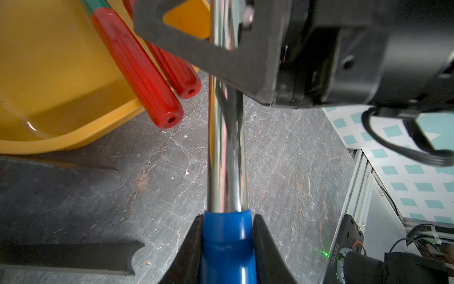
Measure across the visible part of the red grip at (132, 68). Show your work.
True size: about 2.5 cm
Edge pixels: (123, 75), (149, 58)
Size in the image = sqrt((149 - 123)^2 + (75 - 58)^2) = 31 px
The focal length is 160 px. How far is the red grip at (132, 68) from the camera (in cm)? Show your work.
Distance = focal length * true size / size in the image = 160 * 2.5 / 31 = 12.9 cm
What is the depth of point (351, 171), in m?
0.435
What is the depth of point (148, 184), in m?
0.195
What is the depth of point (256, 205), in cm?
26.3
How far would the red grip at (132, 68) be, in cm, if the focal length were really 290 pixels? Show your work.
Distance = focal length * true size / size in the image = 290 * 2.5 / 31 = 23.4 cm
